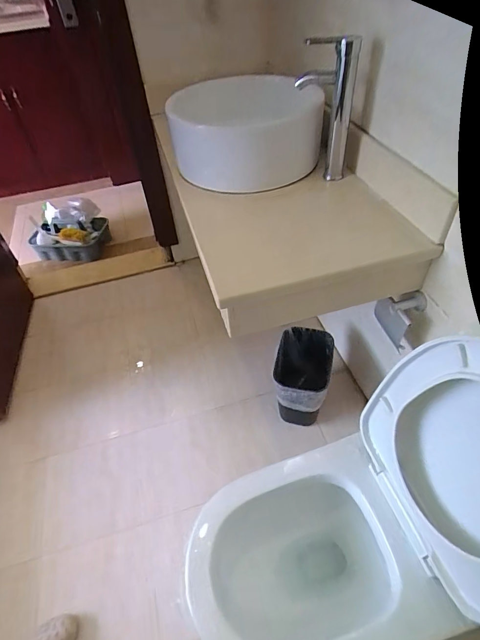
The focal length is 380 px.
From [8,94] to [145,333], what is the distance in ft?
5.224

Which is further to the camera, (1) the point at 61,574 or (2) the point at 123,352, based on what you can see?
(2) the point at 123,352

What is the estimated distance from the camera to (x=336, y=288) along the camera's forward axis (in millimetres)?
782

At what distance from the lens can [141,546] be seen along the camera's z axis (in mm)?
1064

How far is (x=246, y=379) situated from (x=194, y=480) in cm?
38.7

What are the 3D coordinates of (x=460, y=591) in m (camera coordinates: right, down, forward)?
(0.330, 0.407, 0.566)

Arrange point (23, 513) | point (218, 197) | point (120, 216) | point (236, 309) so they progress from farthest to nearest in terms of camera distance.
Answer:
point (120, 216), point (23, 513), point (218, 197), point (236, 309)

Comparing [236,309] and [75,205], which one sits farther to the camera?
[75,205]

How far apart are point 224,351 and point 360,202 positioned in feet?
2.586

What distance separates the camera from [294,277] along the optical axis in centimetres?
73.0

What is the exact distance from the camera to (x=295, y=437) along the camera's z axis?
121.6 centimetres

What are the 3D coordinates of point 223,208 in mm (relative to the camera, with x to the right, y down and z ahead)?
(-43, -295, 1001)

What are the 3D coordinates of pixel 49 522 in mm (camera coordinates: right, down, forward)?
(-552, 586, 1093)

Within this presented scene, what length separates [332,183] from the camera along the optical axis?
39.11 inches

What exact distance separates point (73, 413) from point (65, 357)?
26.4 cm

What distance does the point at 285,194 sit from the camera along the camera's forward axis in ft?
3.226

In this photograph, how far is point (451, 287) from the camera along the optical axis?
812mm

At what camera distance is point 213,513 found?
28.93 inches

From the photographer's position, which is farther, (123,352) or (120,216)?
(120,216)

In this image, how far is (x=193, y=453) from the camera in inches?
49.12

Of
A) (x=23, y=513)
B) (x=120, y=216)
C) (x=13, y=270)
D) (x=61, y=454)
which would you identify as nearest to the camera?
(x=23, y=513)

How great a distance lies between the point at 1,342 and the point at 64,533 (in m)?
0.766

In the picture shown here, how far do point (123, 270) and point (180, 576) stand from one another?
1.324m
